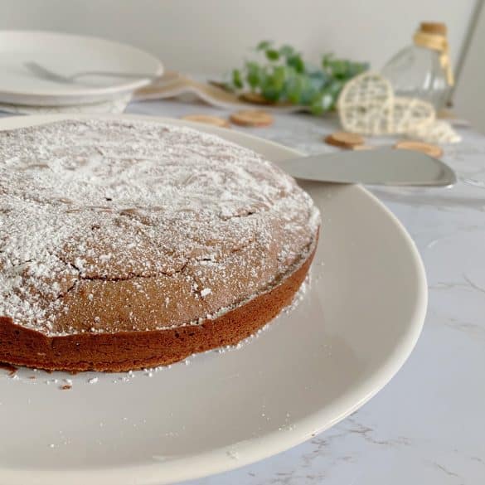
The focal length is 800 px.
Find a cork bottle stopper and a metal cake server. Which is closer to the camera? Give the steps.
Cork bottle stopper: at (434, 28), depth ≈ 93.7 cm
Metal cake server: at (372, 167), depth ≈ 69.7 cm
Comparison: 69.7 < 93.7
Answer: metal cake server
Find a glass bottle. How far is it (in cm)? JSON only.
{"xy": [423, 67], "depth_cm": 98.3}
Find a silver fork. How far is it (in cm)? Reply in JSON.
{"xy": [79, 75], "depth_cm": 86.0}
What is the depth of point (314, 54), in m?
1.132
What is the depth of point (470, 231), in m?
0.741
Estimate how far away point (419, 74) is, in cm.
98.7
